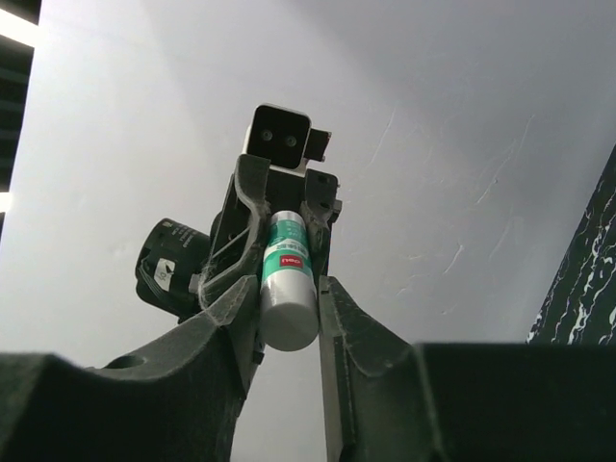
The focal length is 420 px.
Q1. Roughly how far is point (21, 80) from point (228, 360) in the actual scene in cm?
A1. I get 289.0 cm.

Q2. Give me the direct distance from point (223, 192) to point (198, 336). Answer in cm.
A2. That's roughly 65.0 cm.

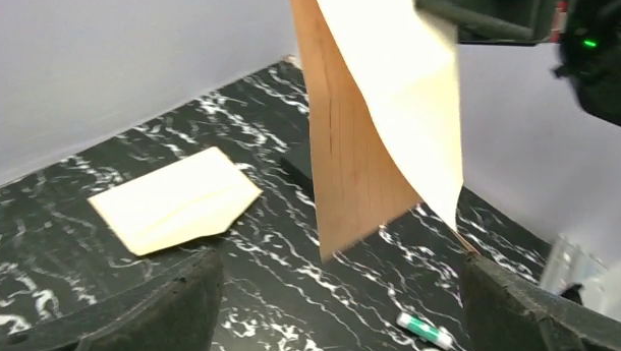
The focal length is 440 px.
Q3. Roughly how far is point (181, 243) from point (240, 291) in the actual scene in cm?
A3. I get 11.1 cm.

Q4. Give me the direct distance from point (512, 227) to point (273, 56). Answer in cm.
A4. That's roughly 62.7 cm.

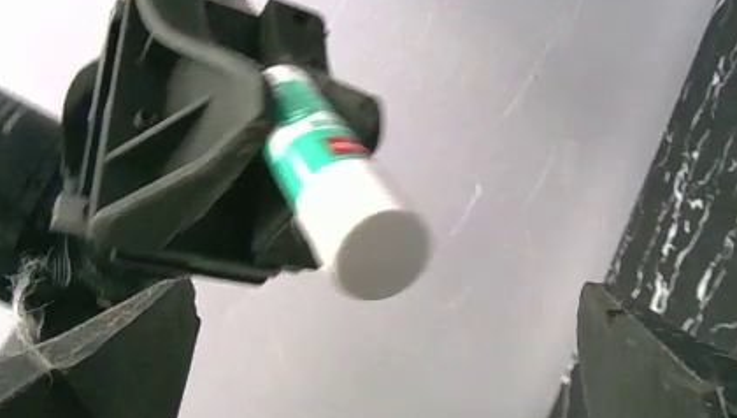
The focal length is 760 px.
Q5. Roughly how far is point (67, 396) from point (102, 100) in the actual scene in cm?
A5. I get 17.8 cm.

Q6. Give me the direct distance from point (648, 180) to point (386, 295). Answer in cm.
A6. That's roughly 63.5 cm.

